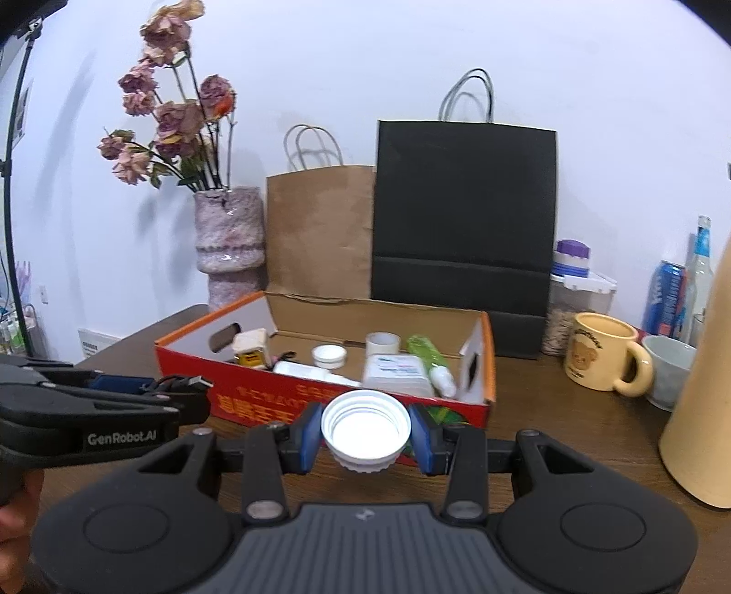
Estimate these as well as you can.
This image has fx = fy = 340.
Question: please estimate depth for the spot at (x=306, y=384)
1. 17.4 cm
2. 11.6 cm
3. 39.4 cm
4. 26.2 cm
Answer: 4.

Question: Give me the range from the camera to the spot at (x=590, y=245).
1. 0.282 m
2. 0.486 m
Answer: 2.

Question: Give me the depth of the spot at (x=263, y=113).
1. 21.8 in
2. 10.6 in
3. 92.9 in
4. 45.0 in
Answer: 1.

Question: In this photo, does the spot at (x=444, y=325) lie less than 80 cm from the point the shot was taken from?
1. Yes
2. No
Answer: 1.

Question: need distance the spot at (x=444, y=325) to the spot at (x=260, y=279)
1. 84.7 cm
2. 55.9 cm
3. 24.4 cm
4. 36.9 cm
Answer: 4.

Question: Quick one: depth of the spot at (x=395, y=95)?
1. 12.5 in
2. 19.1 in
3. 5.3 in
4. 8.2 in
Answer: 2.

